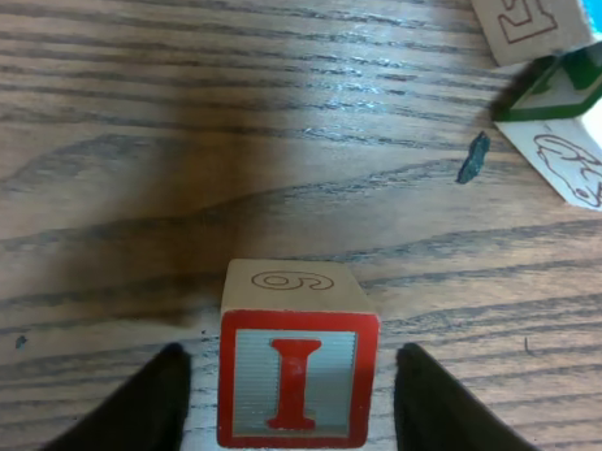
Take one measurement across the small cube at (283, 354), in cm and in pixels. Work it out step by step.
True size ~ 2.9 cm
Edges: (220, 352), (374, 357)
Size in the image = sqrt((374 - 220)**2 + (357 - 352)**2) = 154 px
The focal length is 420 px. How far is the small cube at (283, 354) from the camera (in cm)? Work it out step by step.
Distance from the camera = focal length * true size / size in the image = 420 * 2.9 / 154 = 7.9 cm
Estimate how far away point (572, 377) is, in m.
0.119
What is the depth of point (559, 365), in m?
0.118
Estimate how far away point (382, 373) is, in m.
0.115
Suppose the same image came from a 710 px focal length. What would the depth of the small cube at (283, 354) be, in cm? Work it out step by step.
Distance from the camera = focal length * true size / size in the image = 710 * 2.9 / 154 = 13.4 cm
